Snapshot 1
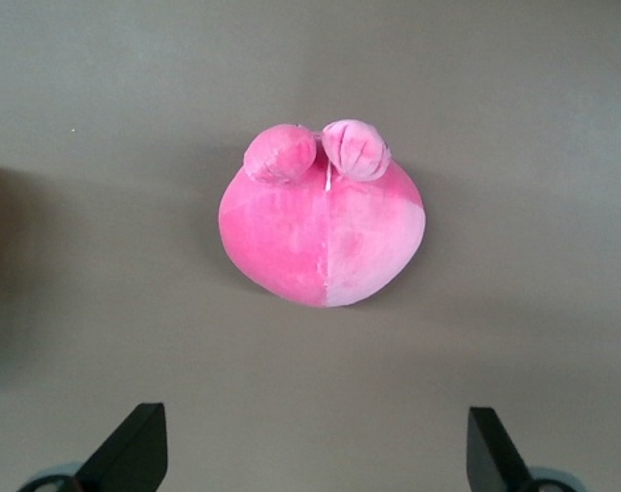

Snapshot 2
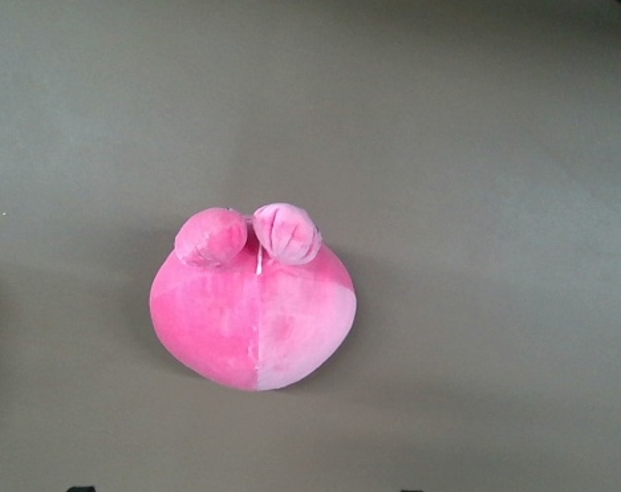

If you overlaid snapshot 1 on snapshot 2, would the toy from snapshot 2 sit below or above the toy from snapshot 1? below
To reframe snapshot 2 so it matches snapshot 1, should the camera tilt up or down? down
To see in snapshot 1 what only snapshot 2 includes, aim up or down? up
